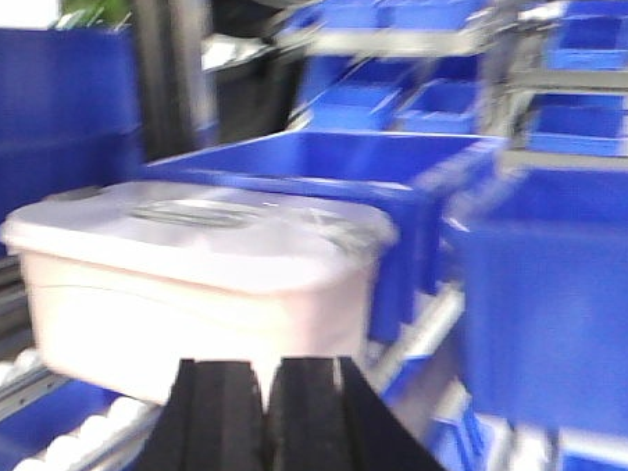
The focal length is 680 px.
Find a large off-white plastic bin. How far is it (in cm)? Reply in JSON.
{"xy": [149, 275], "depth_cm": 52.5}
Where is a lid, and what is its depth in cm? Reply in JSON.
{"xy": [217, 236], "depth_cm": 53.6}
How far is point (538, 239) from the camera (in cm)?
50.4
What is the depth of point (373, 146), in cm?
102.3
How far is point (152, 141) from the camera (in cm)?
100.7
